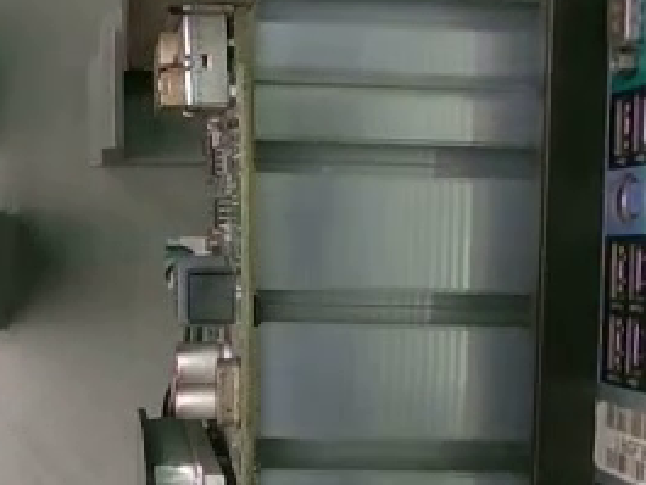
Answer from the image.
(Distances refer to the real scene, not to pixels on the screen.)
Please compute the straight-line distance between the point at (x=518, y=120) and the point at (x=201, y=208). Tell me briefly.
8.9 centimeters
What's the as-the-crow-flies distance from the point at (x=327, y=296) to the point at (x=566, y=442)? Tell me briefly.
About 7.0 centimeters.
How much distance separates the camera from the point at (x=469, y=115)? Answer in a sentence.
The camera is 26.9 centimeters from the point at (x=469, y=115).
Estimate the distance that separates the point at (x=469, y=115) and the point at (x=362, y=361). Answer in a sentence.
They're about 7.2 centimeters apart.
